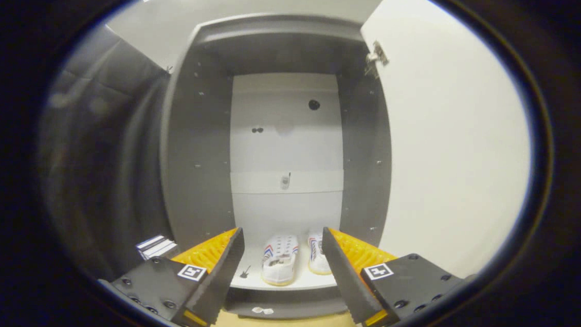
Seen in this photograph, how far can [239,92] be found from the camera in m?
0.492

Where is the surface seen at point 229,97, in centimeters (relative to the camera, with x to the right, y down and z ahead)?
(-18.9, -23.3, 46.1)

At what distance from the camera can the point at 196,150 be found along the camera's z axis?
10.91 inches

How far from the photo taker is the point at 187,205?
0.236 m

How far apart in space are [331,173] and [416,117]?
1.161 feet

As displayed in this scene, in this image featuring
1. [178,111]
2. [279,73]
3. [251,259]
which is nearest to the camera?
[178,111]

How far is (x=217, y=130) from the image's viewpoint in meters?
0.386

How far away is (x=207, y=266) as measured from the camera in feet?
0.239

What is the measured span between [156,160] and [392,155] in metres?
0.965

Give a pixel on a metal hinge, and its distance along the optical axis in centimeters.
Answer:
(376,58), 20.6 centimeters

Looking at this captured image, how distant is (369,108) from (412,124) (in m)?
0.136

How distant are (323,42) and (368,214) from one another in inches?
16.50

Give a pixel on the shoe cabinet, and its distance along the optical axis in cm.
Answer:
(197, 152), 28.1 cm

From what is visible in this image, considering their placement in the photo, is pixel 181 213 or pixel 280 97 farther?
pixel 280 97

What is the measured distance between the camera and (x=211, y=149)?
35.1 cm

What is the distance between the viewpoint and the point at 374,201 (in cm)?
29.3

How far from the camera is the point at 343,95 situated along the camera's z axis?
1.457 ft

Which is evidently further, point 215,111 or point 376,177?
point 215,111

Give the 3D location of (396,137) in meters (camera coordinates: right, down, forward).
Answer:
(0.158, -0.045, 0.213)
